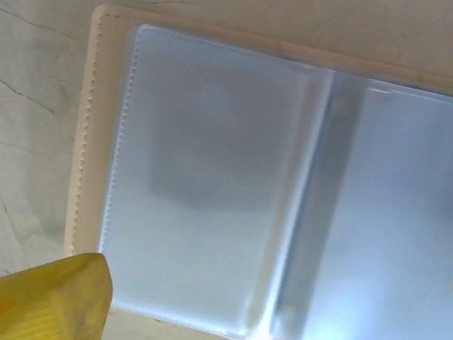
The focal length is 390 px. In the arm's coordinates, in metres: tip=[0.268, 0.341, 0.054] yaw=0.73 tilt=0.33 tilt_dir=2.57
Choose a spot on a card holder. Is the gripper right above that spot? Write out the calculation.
Card holder: at (331, 214)
Spot straight below the gripper: (290, 224)
Error right in the picture ≈ 0.013 m
Error up in the picture ≈ 0.004 m
Picture right, in the arm's axes = (cos(yaw), sin(yaw)) = (cos(0.73), sin(0.73)) = (0.745, 0.667)
Picture up, in the arm's axes = (-sin(yaw), cos(yaw)) = (-0.667, 0.745)
Move = error right × picture right + error up × picture up = 0.013 × (0.745, 0.667) + 0.004 × (-0.667, 0.745) = (0.007, 0.012) m
Target = tip + move = (0.268, 0.341) + (0.007, 0.012) = (0.275, 0.353) m
Distance to move = √(0.007² + 0.012²) = 0.014 m
Lined up (within 0.02 m)? 0.014 < 0.02, so yes
